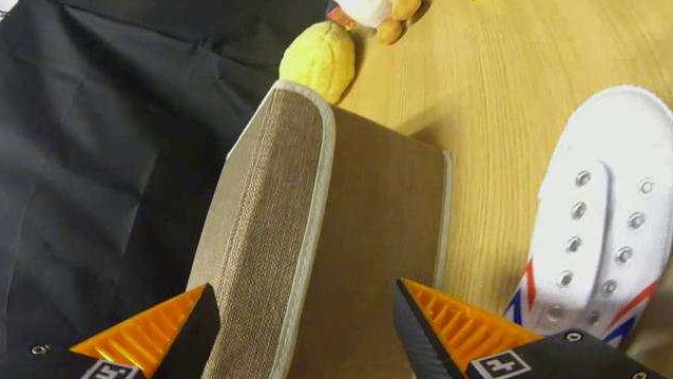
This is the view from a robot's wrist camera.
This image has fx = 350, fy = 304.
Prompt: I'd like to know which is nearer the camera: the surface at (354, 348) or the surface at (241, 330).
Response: the surface at (241, 330)

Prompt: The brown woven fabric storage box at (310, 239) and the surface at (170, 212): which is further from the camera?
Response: the surface at (170, 212)

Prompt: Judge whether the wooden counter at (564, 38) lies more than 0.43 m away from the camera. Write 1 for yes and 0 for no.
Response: 0

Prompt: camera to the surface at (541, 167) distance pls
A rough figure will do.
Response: 0.21 m

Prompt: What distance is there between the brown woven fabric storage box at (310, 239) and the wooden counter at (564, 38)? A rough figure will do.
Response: 0.25 m

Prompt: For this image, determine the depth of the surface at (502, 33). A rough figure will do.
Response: 0.27 m

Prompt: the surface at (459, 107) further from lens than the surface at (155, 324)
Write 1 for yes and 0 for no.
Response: 1

